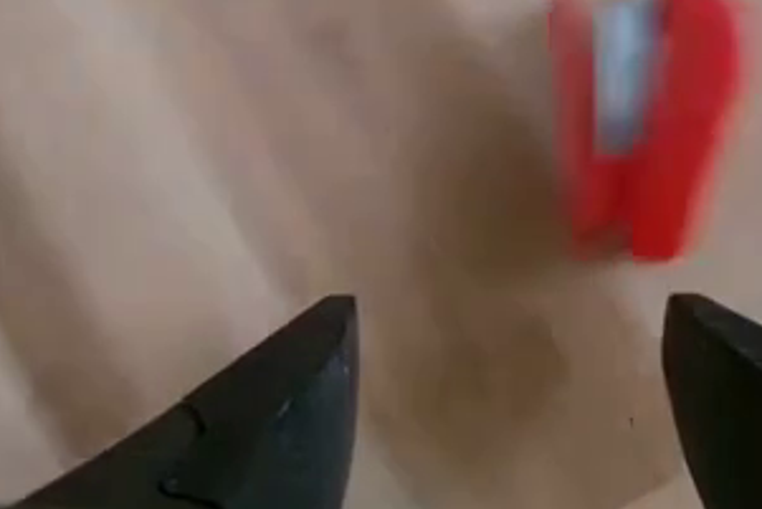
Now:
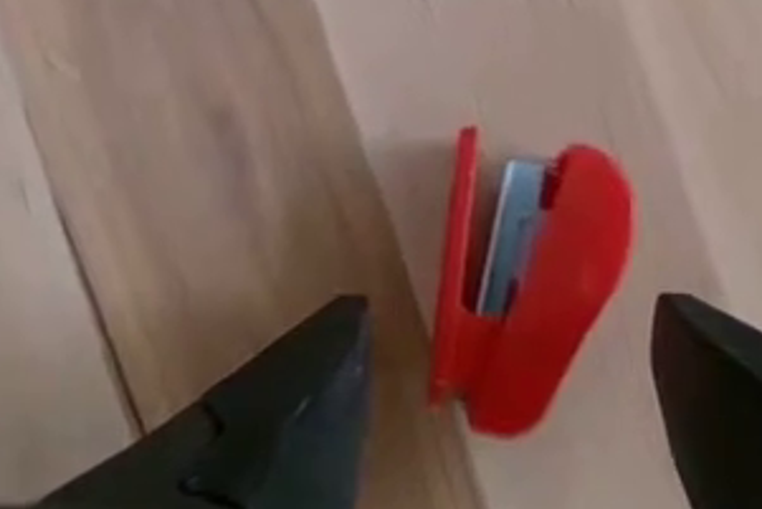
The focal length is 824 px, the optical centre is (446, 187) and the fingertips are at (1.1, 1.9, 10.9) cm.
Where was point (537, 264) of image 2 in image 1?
[659, 92]
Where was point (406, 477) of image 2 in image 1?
[567, 319]
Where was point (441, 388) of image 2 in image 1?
[583, 229]
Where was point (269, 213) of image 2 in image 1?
[389, 112]
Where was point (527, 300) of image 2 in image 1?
[654, 128]
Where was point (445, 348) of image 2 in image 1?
[577, 193]
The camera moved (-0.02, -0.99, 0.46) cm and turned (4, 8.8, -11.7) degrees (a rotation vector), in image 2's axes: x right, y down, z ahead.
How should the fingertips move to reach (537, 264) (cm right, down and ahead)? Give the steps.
Match in image 1: (659, 92)
Lens distortion: small
With the camera's turn undone = (659, 92) rotated by (-4, -8.8, 11.7) degrees = (537, 182)
Disparity in y = 182 - 264 = -82 px
Pixels from centre = 182 - 187 = -5 px
Depth = (focal length * move down - pixels from centre * move ahead) / disparity = (824 * (-0.99) - (-5) * 0.46) / (-82) = (-815.76 - (-2.3)) / (-82) = -813.46 / (-82) = 9.9 cm
Right of the camera = (x - centre x) * depth / focal length = (537 - 446) * 9.9 / 824 = 1.1 cm
Down from the camera = (y - centre y) * depth / focal length = (264 - 187) * 9.9 / 824 = 0.9 cm
Offset = (right, down, depth) - fingertips = (1.1, 0.9, 9.9) - (1.1, 1.9, 10.9) = (0.0, -1.0, -1.0) cm
Would closing now pinch that exact spot? maybe
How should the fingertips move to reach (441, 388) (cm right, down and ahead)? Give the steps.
Match in image 1: (583, 229)
Lens distortion: small
With the camera's turn undone = (583, 229) rotated by (-4, -8.8, 11.7) degrees = (439, 300)
Disparity in y = 300 - 388 = -88 px
Pixels from centre = 300 - 187 = 113 px
Depth = (focal length * move down - pixels from centre * move ahead) / disparity = (824 * (-0.99) - 113 * 0.46) / (-88) = (-815.76 - 51.98) / (-88) = -867.74 / (-88) = 9.9 cm
Right of the camera = (x - centre x) * depth / focal length = (441 - 446) * 9.9 / 824 = -0.1 cm
Down from the camera = (y - centre y) * depth / focal length = (388 - 187) * 9.9 / 824 = 2.4 cm
Offset = (right, down, depth) - fingertips = (-0.1, 2.4, 9.9) - (1.1, 1.9, 10.9) = (-1.2, 0.5, -1.0) cm
Would closing now pinch that exact spot? yes
